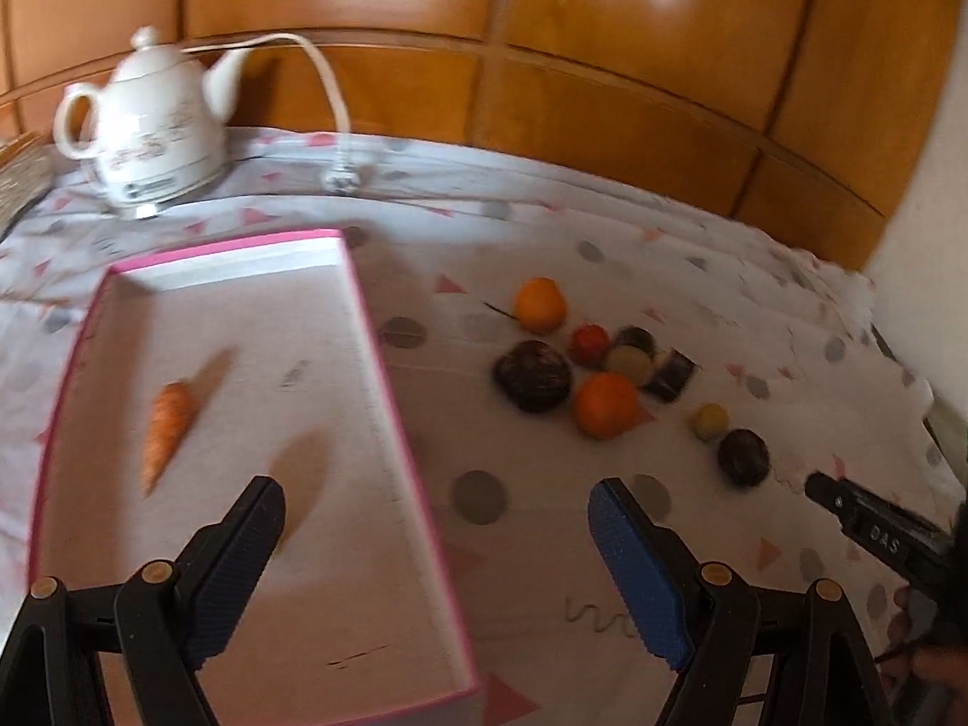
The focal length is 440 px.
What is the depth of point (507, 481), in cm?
22.3
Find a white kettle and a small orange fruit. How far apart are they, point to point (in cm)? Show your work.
White kettle: at (163, 111), depth ≈ 30.9 cm
Small orange fruit: at (540, 308), depth ≈ 29.3 cm
Gap across the image ≈ 38.8 cm
Depth gap = 30.9 - 29.3 = 1.6 cm
Total distance = √(gap across the image² + depth gap²) = √(38.8² + 1.6²) = 38.8 cm
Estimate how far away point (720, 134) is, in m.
0.429
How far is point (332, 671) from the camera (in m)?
0.143
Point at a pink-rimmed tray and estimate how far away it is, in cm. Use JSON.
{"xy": [350, 631], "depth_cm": 15.6}
